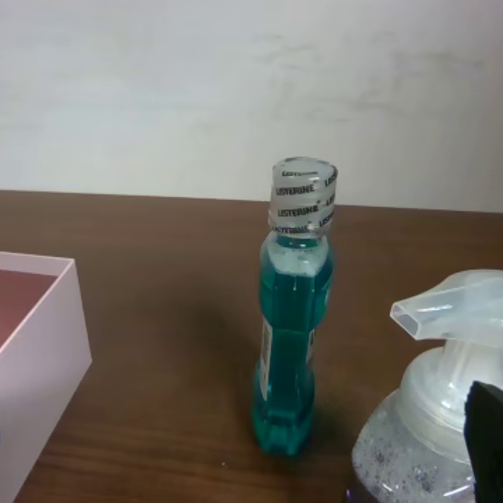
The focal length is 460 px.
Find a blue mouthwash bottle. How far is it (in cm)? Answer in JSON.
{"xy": [295, 252], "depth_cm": 21.7}
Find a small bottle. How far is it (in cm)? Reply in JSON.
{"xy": [488, 309], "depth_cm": 13.9}
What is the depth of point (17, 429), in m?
0.250
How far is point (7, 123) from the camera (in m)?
0.606
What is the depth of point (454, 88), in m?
0.520
